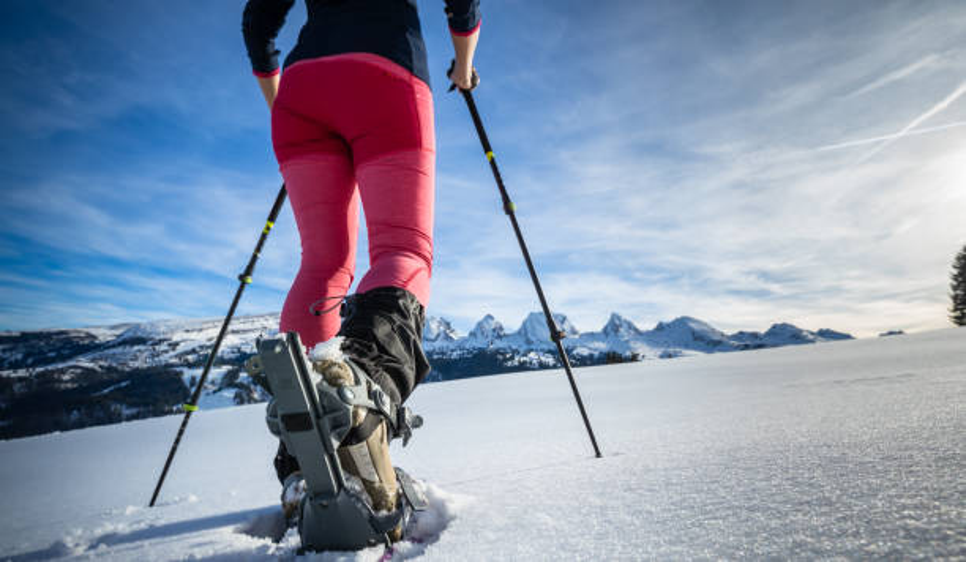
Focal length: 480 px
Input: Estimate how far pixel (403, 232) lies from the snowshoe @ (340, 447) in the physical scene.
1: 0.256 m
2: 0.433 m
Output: 2
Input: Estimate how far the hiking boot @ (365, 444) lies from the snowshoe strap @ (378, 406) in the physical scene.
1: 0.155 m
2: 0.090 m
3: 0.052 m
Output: 3
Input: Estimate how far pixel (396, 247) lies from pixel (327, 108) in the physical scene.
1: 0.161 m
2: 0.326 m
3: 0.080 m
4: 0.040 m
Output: 2
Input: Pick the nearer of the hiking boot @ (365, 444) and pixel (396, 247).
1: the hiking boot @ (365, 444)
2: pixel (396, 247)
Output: 1
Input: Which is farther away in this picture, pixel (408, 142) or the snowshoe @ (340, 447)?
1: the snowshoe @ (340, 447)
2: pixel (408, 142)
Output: 2
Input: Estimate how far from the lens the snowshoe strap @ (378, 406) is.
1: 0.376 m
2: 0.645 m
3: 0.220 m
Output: 2
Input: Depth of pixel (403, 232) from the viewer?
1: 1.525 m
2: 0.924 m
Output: 2
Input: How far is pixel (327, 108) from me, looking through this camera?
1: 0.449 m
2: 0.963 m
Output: 2
